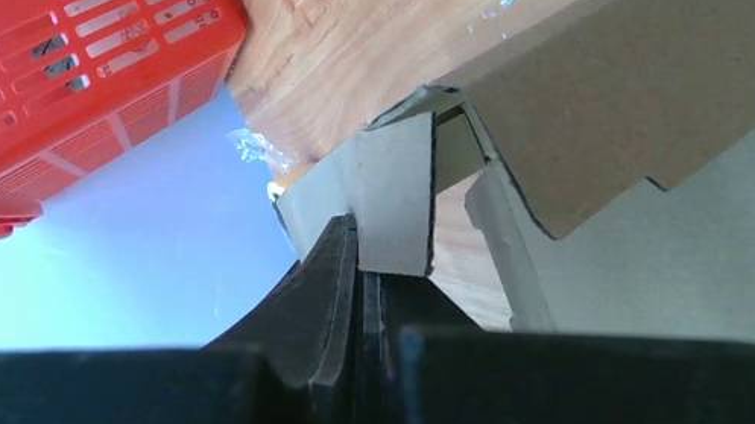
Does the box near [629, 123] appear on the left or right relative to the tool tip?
right
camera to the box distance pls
9.0cm
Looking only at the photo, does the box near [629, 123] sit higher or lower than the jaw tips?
higher
